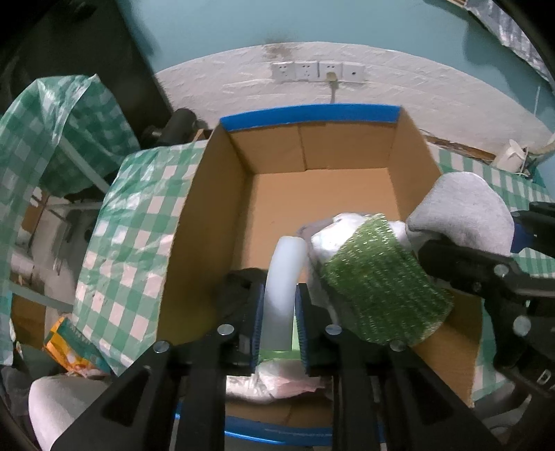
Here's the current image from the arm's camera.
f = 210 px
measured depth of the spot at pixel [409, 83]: 0.54 m.
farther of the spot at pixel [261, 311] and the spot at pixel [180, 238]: The spot at pixel [180, 238].
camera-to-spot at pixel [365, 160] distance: 0.27 m.
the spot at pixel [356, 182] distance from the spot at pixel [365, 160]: 0.04 m.
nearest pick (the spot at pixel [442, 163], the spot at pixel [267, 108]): The spot at pixel [442, 163].
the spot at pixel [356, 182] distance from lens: 0.28 m.
